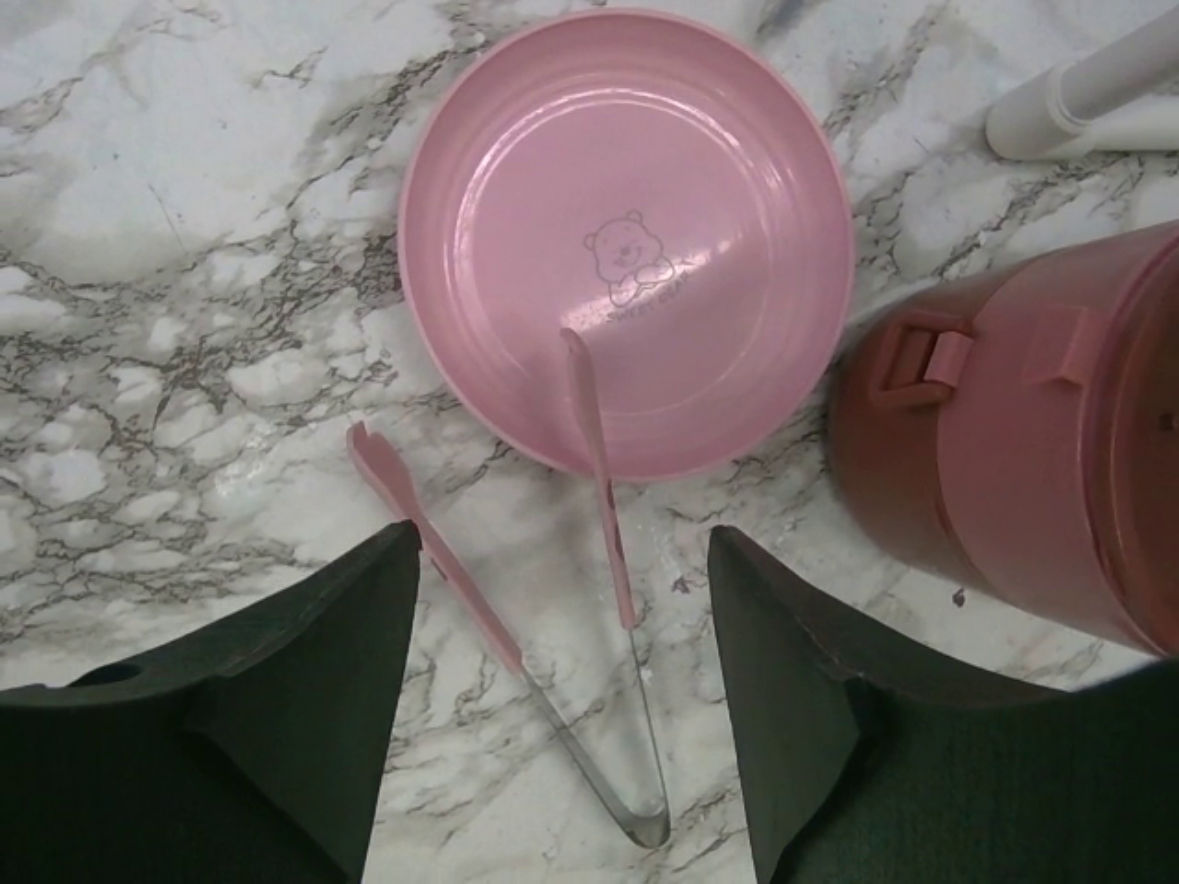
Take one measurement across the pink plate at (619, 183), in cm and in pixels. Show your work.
Real size: about 19.7 cm
Edge pixels: (420, 328), (834, 162)
Apparent size = sqrt((834 - 420)^2 + (328 - 162)^2) = 446 px
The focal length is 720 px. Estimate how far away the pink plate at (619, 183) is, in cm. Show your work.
Depth = focal length * real size / apparent size = 720 * 19.7 / 446 = 31.8 cm
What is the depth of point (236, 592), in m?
0.311
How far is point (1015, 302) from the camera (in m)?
0.239
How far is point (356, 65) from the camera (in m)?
0.308
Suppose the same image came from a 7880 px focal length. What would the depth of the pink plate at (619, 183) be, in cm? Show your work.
Depth = focal length * real size / apparent size = 7880 * 19.7 / 446 = 348.1 cm
